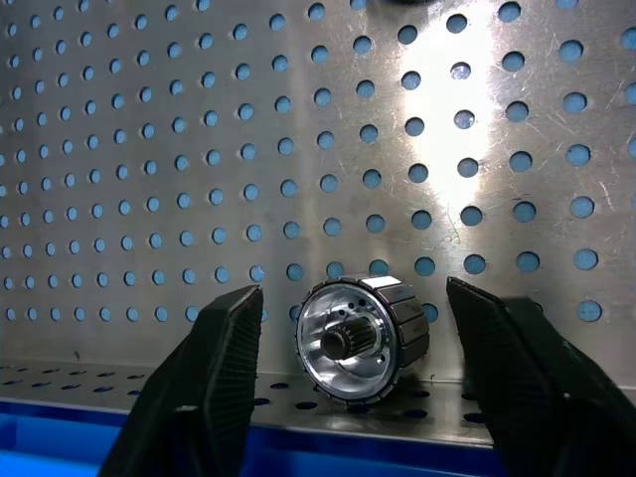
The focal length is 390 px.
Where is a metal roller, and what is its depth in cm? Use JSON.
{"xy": [361, 337], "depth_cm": 11.2}
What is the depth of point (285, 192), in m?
0.148
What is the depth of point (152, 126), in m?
0.170
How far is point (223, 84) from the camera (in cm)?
15.5
